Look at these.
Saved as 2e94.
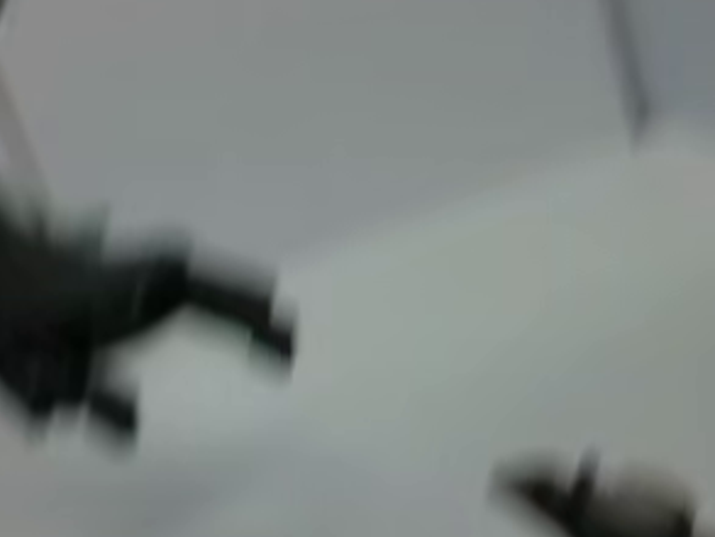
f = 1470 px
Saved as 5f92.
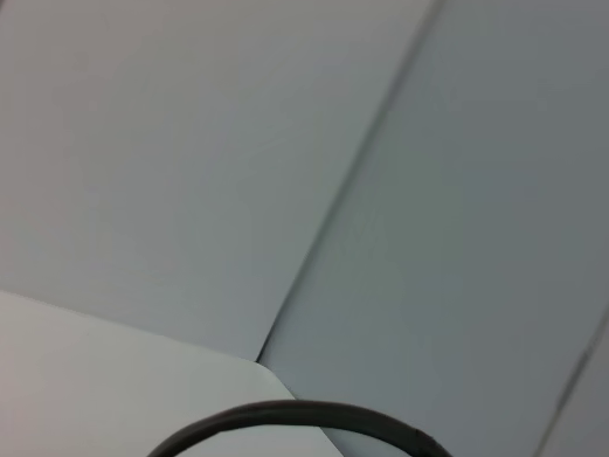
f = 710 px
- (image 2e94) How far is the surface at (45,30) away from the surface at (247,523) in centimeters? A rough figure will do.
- 23cm
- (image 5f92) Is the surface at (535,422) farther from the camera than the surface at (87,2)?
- No
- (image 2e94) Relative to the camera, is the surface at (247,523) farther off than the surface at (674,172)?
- No
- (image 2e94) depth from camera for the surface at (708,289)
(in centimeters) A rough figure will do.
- 49cm
